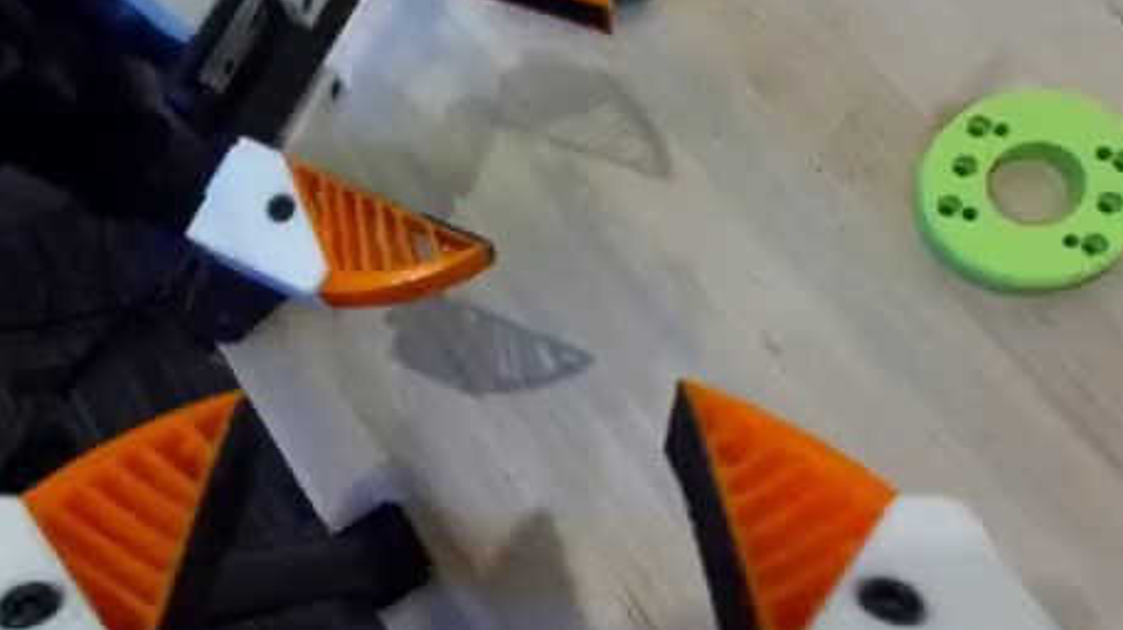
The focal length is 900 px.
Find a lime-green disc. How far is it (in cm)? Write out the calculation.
Position in the image: (1025, 126)
Opposite edges: (1035, 92), (1035, 291)
Span in pixels = 291 - 92 = 199 px
Actual span ~ 9.0 cm
Distance from the camera = focal length * actual span / span in pixels = 900 * 9.0 / 199 = 40.7 cm
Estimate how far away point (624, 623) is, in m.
0.433
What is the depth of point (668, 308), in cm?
45.0
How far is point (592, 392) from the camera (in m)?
0.455
